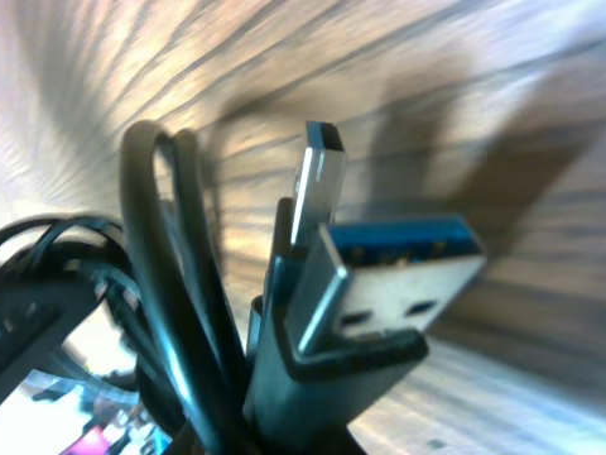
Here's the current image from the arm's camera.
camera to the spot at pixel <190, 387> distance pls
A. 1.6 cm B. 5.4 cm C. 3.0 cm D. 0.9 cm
B
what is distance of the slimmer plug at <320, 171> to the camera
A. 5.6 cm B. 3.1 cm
A
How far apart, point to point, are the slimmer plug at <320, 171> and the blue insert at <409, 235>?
1.7 cm.
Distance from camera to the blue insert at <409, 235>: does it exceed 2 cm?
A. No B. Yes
B
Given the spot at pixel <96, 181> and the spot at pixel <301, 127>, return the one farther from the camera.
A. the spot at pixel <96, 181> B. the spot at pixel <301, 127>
A
